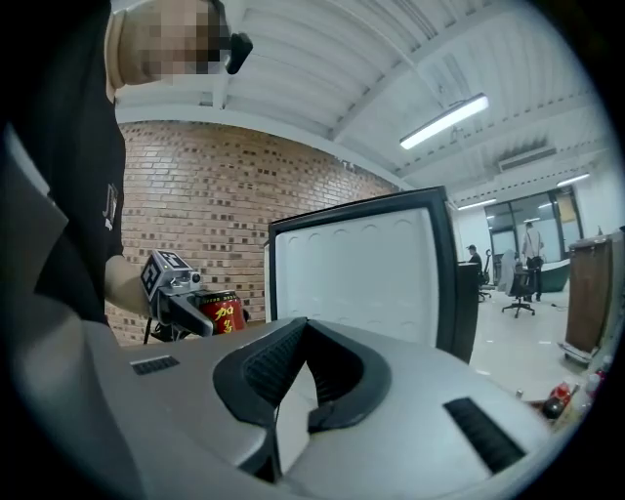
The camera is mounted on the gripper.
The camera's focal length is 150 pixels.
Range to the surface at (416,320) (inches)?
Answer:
I'd say 8in.
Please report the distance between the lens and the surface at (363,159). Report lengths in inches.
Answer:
The surface at (363,159) sits about 81in away.
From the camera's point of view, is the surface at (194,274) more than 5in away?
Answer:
yep
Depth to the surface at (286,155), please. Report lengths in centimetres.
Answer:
It's roughly 142cm from the lens.
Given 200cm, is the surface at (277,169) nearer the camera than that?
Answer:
yep
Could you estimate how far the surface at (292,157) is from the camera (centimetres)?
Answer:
Its depth is about 145cm.
